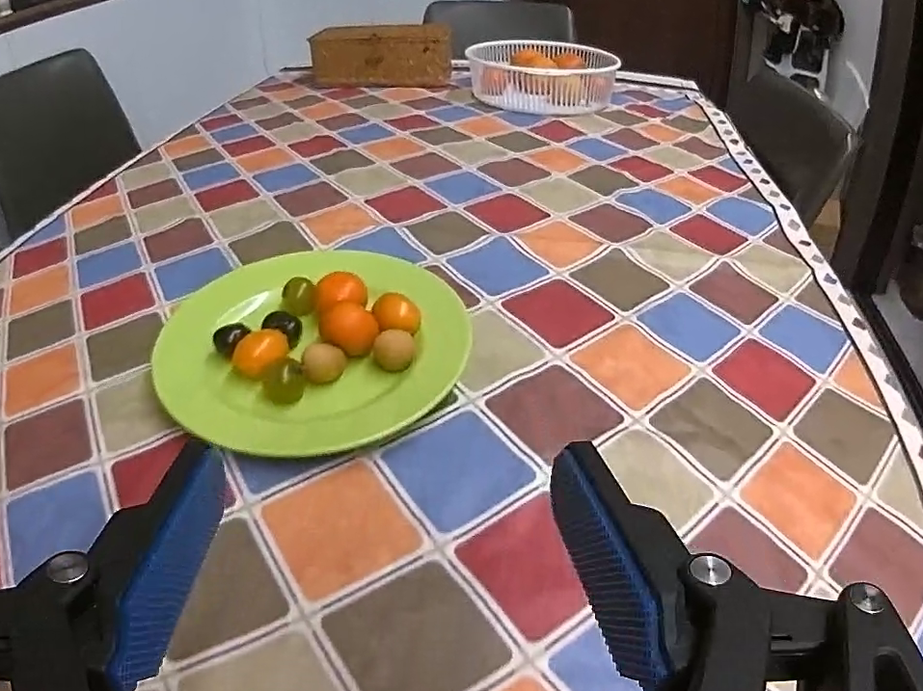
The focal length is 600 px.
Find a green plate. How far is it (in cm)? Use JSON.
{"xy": [349, 413], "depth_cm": 35.0}
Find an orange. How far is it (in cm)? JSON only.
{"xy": [349, 326], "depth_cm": 38.7}
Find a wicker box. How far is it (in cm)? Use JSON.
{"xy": [360, 52], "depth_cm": 101.9}
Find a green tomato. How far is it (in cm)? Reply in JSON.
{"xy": [285, 379], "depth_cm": 36.2}
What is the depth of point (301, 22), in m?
2.028
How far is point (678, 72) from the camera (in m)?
2.181
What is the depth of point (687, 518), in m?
0.278
